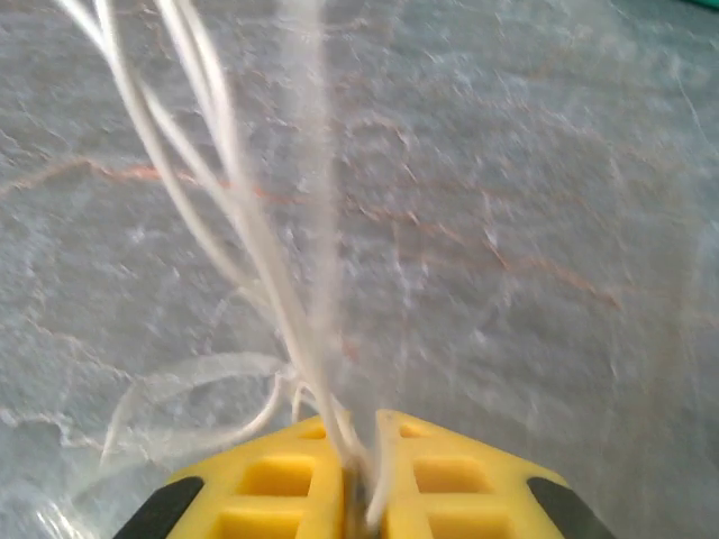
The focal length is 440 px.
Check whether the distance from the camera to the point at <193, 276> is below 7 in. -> Yep
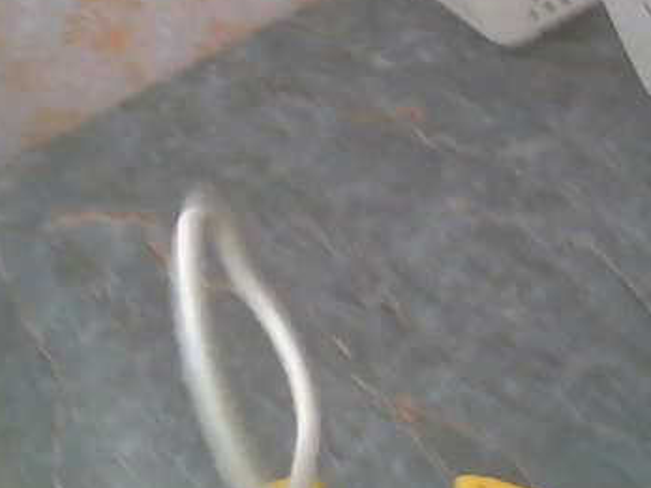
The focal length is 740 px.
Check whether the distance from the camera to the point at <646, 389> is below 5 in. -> Nope
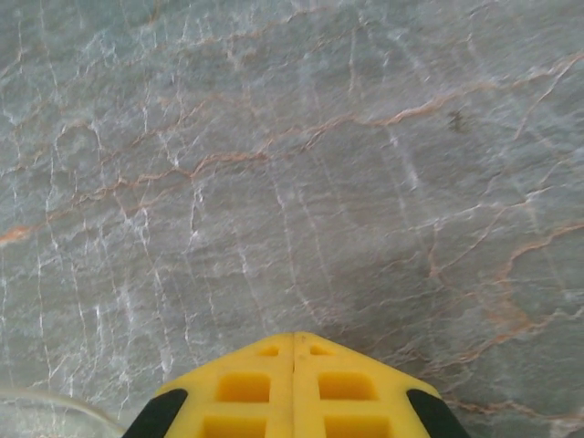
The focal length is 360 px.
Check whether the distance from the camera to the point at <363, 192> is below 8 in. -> Yep
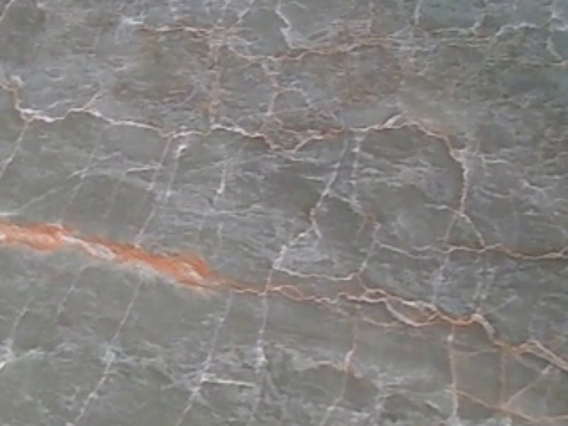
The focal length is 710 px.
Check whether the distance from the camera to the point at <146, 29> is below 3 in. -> Nope
